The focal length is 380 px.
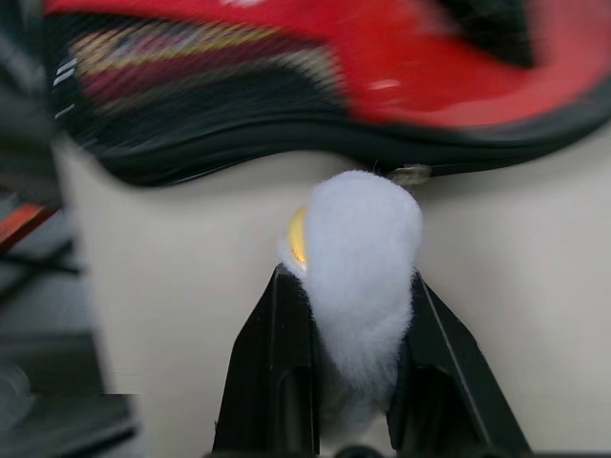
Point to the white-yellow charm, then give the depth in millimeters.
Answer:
(358, 252), 64 millimeters

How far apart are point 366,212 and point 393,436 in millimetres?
40

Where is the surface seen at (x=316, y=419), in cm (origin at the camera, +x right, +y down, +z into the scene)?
(0.3, 3.0, 5.8)

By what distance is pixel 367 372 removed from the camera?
0.214 feet

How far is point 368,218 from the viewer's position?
0.216 feet

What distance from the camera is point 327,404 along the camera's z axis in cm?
6.9

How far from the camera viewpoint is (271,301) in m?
0.07

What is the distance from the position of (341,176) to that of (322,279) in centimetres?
2.2

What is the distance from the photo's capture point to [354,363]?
0.07 metres

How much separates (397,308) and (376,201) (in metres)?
0.02

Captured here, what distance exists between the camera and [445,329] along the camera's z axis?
0.06 m

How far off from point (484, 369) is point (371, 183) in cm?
3.7

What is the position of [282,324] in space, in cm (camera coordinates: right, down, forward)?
(-0.3, 1.6, 6.4)

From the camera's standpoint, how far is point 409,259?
6.8cm

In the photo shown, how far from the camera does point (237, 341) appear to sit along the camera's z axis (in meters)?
0.07
